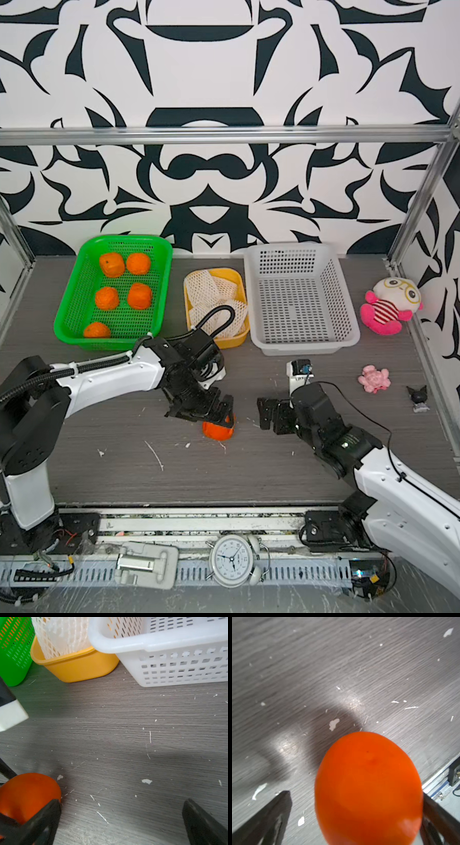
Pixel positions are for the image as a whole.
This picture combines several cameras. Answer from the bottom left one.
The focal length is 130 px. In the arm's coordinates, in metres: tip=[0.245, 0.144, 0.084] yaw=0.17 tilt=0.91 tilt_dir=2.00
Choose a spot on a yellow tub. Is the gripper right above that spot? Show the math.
Yellow tub: at (76, 666)
Spot straight below the gripper: (142, 799)
Gap right in the image ≈ -0.093 m
Gap up in the image ≈ 0.186 m
Image right, in the arm's axes = (cos(yaw), sin(yaw)) = (cos(0.17), sin(0.17)) = (0.986, 0.169)
Image up, in the arm's axes = (-sin(yaw), cos(yaw)) = (-0.169, 0.986)
Move = gap right × image right + gap up × image up = -0.093 × (0.986, 0.169) + 0.186 × (-0.169, 0.986) = (-0.123, 0.168) m
Target = tip + move = (0.245, 0.144) + (-0.123, 0.168) = (0.122, 0.312) m
Distance to move = √((-0.123)² + 0.168²) = 0.208 m
Lined up (within 0.02 m)? 0.208 ≥ 0.02, so no
